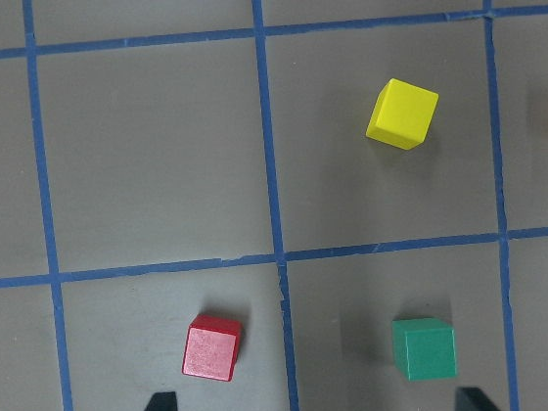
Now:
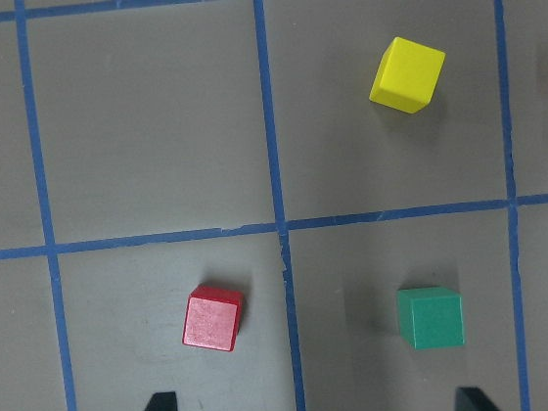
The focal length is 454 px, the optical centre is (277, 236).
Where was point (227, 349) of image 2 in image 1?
[225, 379]
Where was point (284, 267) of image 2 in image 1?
[282, 297]
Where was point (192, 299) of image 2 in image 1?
[192, 330]
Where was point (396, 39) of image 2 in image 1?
[392, 80]
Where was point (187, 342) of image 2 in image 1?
[186, 371]
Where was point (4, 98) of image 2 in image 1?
[12, 131]
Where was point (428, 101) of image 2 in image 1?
[422, 139]
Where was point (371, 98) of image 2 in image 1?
[367, 134]
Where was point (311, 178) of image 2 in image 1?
[309, 211]
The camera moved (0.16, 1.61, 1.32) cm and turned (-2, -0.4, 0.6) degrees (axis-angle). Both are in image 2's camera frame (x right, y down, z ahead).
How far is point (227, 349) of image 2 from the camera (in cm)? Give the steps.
In image 1: (225, 379)
Lens distortion: small
Corrected for the turn = (225, 379) rotated by (2, 0.4, -0.6) degrees = (230, 362)
Shift in y = 362 - 349 = 13 px
Pixels from centre = 362 - 236 = 126 px
Depth = (focal length · move down - pixels from centre · move ahead) / shift = (454 · 1.61 - 126 · 1.32) / 13 = (730.94 - 166.32) / 13 = 564.62 / 13 = 43.4 cm
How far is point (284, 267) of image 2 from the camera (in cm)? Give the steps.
In image 1: (282, 297)
Lens distortion: small
Corrected for the turn = (282, 297) rotated by (2, 0.4, -0.6) degrees = (286, 281)
Shift in y = 281 - 267 = 14 px
Pixels from centre = 281 - 236 = 45 px
Depth = (focal length · move down - pixels from centre · move ahead) / shift = (454 · 1.61 - 45 · 1.32) / 14 = (730.94 - 59.4) / 14 = 671.54 / 14 = 48.0 cm
